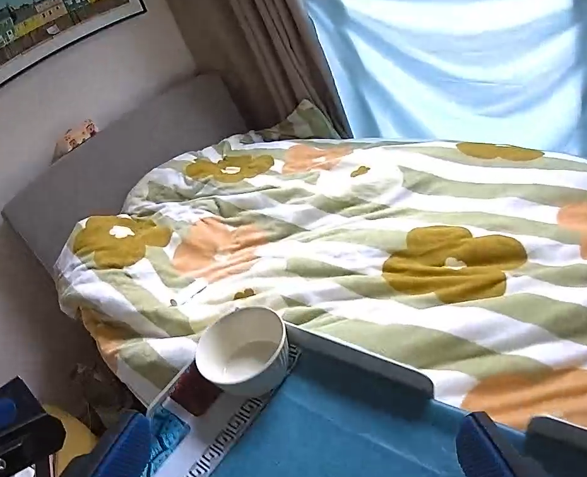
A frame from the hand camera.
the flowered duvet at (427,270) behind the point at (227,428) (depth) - 35.0 cm
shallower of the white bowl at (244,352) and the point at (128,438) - the point at (128,438)
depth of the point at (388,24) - 124.6 cm
